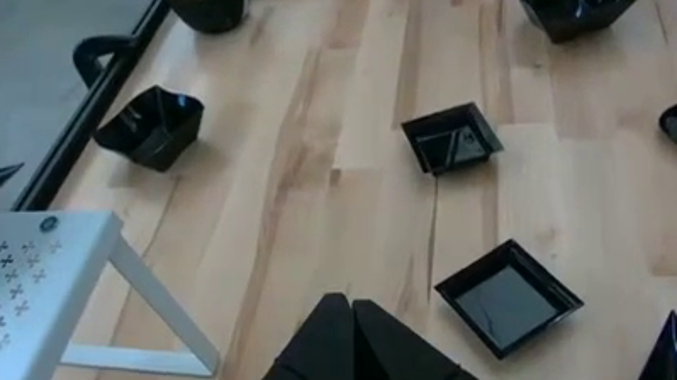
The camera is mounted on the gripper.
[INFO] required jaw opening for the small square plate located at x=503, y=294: 60 millimeters
